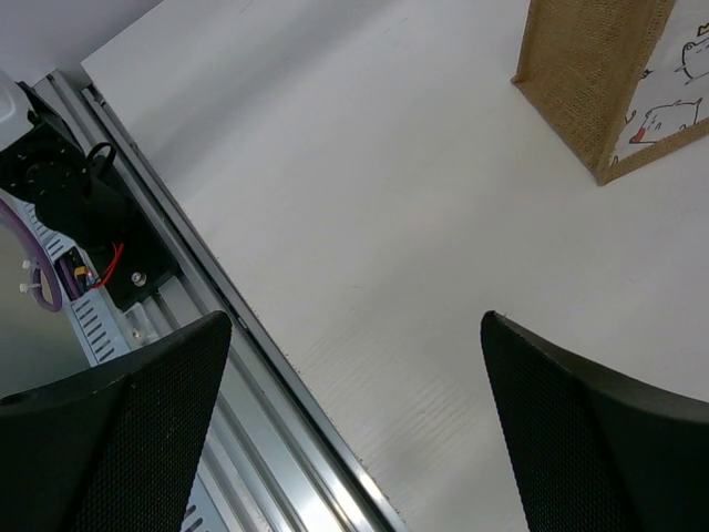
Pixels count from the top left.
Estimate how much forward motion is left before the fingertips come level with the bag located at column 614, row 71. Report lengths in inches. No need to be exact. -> 8in
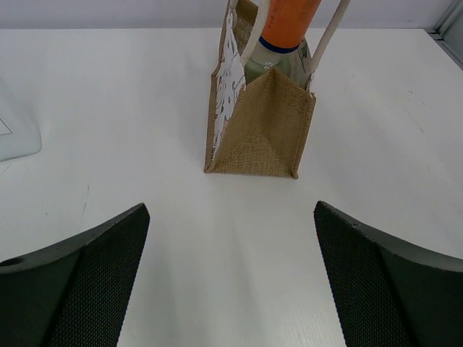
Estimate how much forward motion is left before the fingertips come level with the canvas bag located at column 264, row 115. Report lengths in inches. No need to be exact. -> 8in
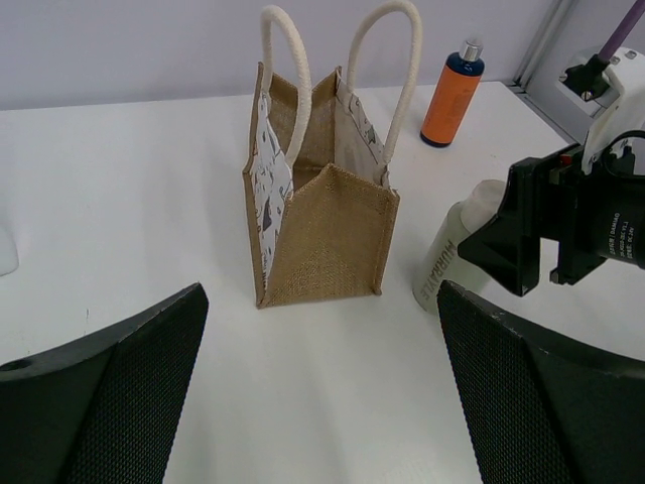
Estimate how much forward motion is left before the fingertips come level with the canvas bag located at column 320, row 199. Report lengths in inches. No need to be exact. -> 7in
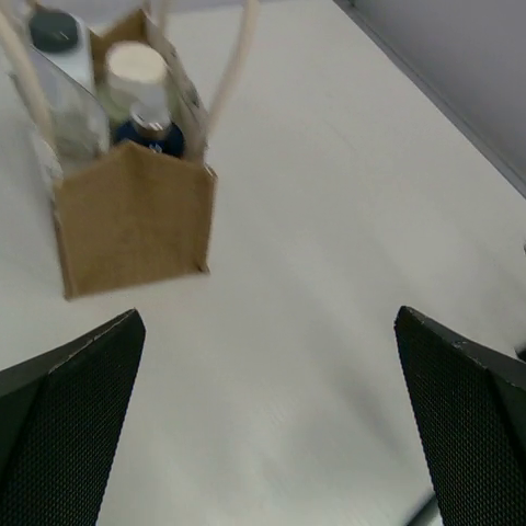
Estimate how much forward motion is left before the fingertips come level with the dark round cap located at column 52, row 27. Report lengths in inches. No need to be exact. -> 10in
